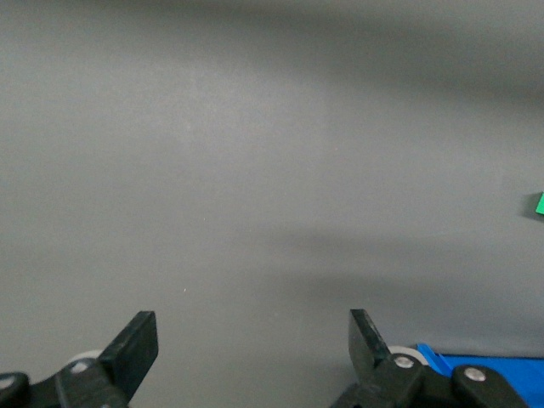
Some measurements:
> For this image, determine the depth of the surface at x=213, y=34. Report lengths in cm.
49.3 cm
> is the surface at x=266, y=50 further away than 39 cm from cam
yes
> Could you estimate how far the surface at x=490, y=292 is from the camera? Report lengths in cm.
54.9 cm
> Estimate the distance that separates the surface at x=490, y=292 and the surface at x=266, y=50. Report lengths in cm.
53.8 cm
